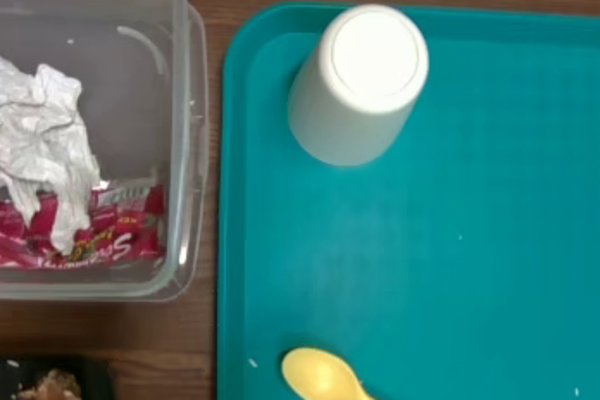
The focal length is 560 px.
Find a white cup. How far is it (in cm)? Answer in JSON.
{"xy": [359, 83], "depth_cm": 27.9}
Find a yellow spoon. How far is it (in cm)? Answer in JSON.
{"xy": [319, 376], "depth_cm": 35.0}
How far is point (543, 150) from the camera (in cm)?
37.8
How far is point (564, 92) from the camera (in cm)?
37.9
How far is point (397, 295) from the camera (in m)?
0.37
